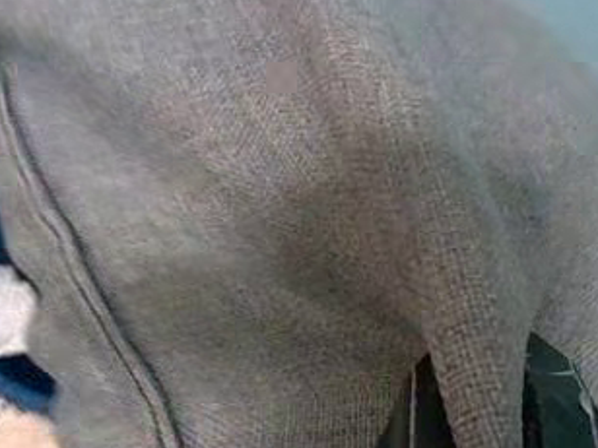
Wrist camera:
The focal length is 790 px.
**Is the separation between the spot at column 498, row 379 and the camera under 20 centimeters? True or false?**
True.

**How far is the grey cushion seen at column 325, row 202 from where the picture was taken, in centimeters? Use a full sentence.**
The grey cushion seen at column 325, row 202 lies at roughly 11.0 centimeters from the camera.

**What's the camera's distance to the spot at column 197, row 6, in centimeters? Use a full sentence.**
The distance from the camera to the spot at column 197, row 6 is 13.7 centimeters.

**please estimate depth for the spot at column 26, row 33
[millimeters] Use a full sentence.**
From where the picture was taken, the spot at column 26, row 33 is about 165 millimeters away.

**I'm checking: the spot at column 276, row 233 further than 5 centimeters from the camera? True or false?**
True.

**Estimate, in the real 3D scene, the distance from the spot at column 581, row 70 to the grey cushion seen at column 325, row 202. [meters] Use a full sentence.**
In the real scene, the spot at column 581, row 70 and the grey cushion seen at column 325, row 202 are separated by 0.072 meters, point to point.

